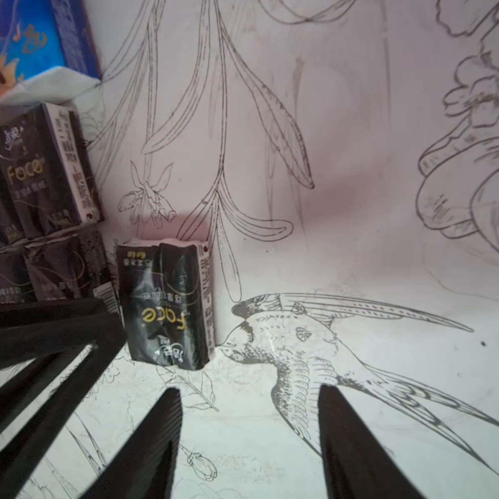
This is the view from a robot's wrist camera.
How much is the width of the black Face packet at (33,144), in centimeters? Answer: Just about 4.5 cm.
